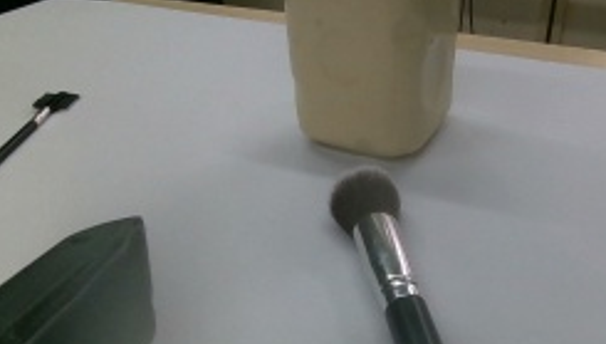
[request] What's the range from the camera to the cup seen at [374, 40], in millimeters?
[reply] About 271 mm from the camera.
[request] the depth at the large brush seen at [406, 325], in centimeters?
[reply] That's 19.0 cm.
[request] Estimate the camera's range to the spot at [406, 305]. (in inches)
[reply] The spot at [406, 305] sits about 7.7 in away.
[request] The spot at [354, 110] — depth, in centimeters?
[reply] Its depth is about 29.9 cm.
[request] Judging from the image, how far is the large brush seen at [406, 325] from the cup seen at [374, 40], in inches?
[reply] Best guess: 5.8 in.
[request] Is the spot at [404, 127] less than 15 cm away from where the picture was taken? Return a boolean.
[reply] False
